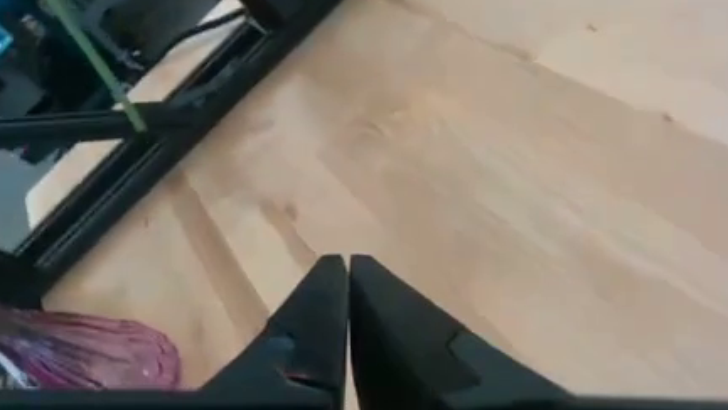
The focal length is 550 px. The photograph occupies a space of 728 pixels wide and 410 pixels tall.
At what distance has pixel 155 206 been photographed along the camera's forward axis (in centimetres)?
47.1

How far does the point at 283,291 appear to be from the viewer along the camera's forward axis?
35.8 centimetres

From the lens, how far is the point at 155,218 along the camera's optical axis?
1.516 feet

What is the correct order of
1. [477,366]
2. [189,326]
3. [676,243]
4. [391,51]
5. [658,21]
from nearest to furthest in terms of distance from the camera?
[477,366], [676,243], [658,21], [189,326], [391,51]

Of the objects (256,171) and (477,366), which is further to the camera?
(256,171)

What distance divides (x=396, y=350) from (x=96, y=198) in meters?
0.50

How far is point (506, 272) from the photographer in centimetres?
29.9

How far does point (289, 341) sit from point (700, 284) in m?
0.25

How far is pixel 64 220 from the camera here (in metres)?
0.50

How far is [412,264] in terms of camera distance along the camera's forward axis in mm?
326

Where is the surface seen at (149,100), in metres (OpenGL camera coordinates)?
(-0.235, 0.114, -0.566)

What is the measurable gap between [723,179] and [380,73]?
231mm

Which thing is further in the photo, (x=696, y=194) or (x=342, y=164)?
(x=342, y=164)

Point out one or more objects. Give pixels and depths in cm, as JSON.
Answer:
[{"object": "pink vase", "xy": [69, 351], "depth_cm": 30.5}]

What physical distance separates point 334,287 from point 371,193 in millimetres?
280

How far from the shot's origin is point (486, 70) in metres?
0.37

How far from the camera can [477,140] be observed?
1.145ft

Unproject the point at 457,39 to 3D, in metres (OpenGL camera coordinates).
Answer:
(0.067, 0.120, -0.401)
